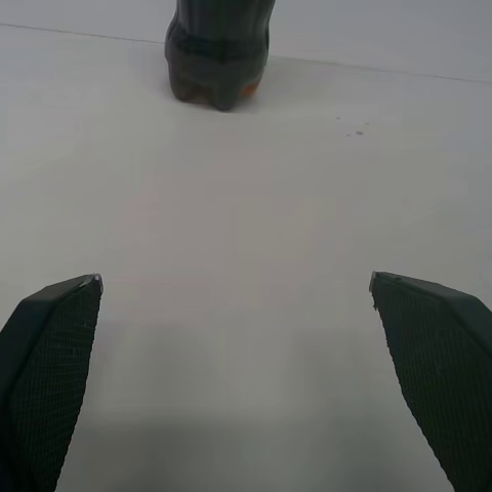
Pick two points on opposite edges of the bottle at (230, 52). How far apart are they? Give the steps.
True size ≈ 5.8 cm
Edges: (165, 45), (267, 57)
Size in the image = √((267 - 165)² + (57 - 45)²) = 103 px
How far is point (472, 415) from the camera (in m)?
0.066
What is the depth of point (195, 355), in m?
0.127
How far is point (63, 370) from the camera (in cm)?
7.5
